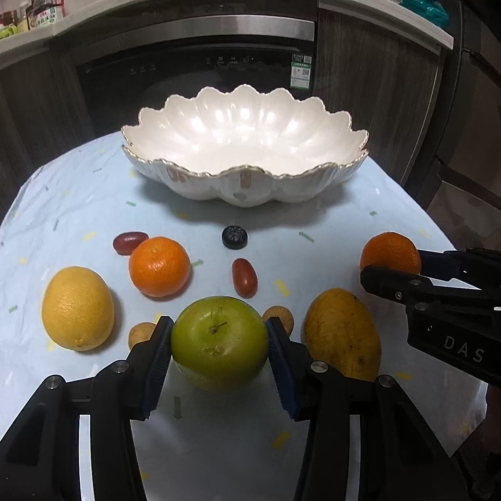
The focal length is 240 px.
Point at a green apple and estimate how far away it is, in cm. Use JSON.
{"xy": [219, 341], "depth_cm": 9.2}
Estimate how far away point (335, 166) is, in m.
0.152
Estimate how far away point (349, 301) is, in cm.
12.6
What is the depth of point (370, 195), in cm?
23.0
